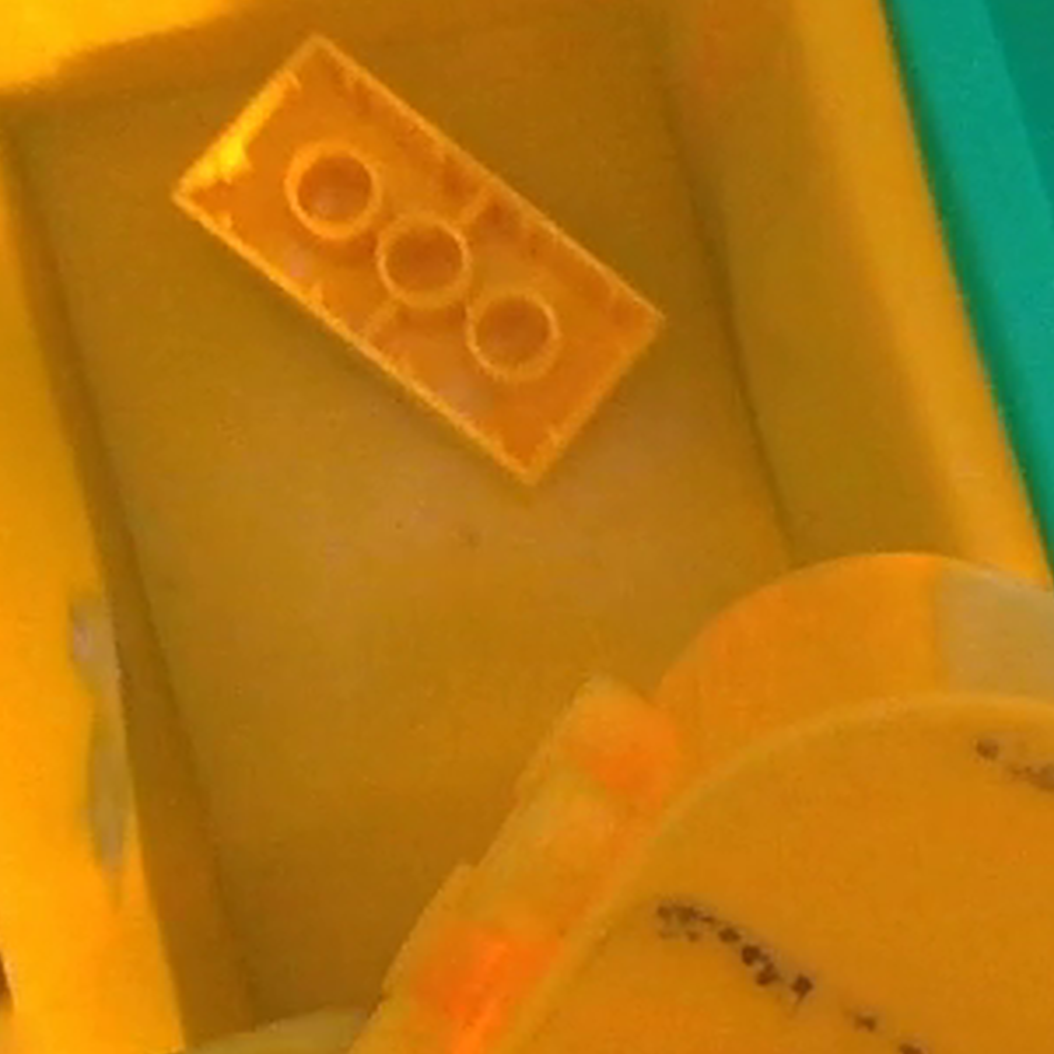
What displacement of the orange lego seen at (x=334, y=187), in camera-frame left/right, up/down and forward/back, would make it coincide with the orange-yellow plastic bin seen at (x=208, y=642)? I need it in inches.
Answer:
left 1 inch, down 3 inches, forward 0 inches
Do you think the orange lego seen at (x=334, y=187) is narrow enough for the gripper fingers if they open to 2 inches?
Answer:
yes
